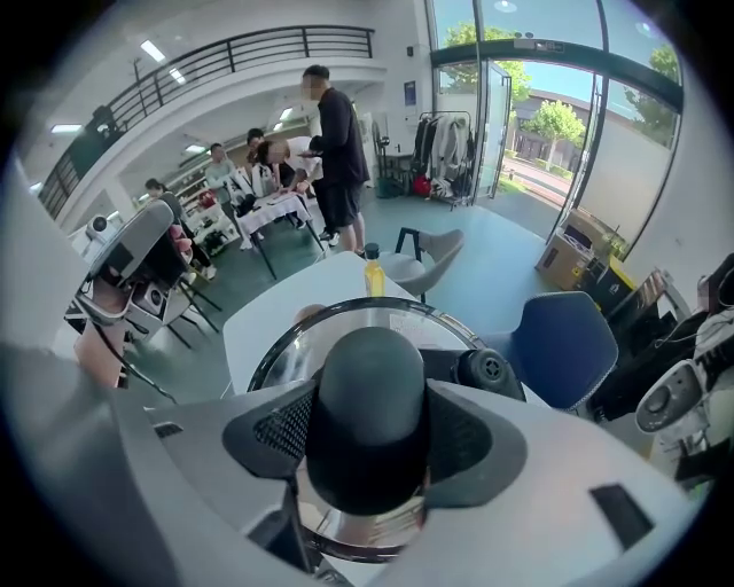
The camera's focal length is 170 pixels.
Q: what depth is the small yellow bottle at (375, 272) at
In cm, please.
A: 47
Q: What's the z-distance of the spot at pixel (514, 290) from the camera? In cm, please.
A: 169
Q: How far off is the spot at pixel (375, 225) from whoever took this picture? In cm, please.
A: 300
Q: the depth at the spot at pixel (407, 189)? In cm, please.
A: 383
